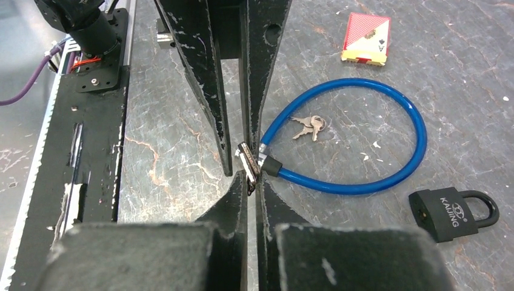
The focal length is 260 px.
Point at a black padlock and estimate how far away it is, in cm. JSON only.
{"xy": [443, 215], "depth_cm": 27.9}
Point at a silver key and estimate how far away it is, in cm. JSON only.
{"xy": [307, 130], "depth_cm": 36.4}
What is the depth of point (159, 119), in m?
0.395
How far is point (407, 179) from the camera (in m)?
0.328
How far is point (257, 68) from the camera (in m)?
0.124
